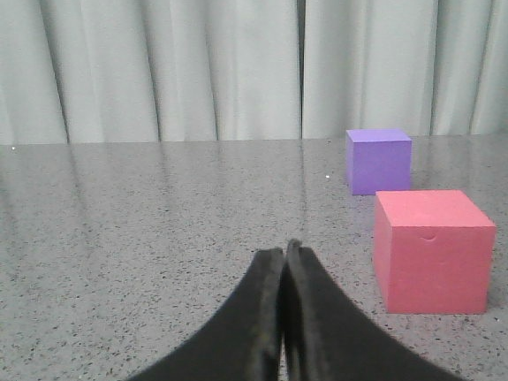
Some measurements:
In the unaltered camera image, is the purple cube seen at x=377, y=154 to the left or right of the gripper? right
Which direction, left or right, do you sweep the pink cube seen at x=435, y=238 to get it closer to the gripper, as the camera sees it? left
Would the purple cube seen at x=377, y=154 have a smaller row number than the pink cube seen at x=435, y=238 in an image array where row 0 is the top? yes
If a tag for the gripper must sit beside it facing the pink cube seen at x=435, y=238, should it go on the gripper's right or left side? right
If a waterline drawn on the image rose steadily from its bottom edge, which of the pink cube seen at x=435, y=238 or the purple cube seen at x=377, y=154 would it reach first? the pink cube
